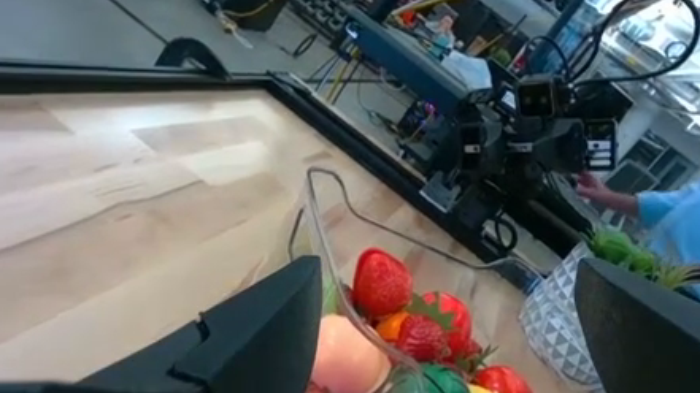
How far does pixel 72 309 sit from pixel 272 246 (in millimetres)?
135

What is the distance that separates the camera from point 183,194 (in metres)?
0.352

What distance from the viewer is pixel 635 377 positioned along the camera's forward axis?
3.13 inches

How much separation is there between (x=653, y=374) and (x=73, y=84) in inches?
15.65

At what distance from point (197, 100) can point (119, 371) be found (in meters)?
0.424

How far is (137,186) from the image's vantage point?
0.333 m

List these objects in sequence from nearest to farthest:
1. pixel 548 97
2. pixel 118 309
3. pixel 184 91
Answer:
pixel 118 309, pixel 184 91, pixel 548 97

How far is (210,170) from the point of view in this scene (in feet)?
1.279

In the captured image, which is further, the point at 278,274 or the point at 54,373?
the point at 54,373

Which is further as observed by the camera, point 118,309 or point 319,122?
point 319,122

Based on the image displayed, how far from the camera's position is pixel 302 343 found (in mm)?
92

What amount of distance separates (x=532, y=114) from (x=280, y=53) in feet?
9.938

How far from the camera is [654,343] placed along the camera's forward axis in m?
0.074

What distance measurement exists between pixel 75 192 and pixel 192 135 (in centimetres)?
12.3

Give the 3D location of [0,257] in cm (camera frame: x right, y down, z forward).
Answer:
(-15.6, 2.7, 24.8)

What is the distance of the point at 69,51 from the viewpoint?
2.064 m

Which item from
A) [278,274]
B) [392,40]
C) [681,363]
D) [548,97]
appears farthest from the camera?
[392,40]

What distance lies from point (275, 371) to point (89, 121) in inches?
13.00

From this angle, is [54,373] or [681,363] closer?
[681,363]

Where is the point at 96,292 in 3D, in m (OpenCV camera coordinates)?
(-0.120, 0.046, 0.259)

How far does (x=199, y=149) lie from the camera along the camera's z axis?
1.320 feet

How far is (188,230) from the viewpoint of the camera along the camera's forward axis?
327 millimetres

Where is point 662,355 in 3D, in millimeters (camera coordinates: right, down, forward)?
(47, 24, 72)
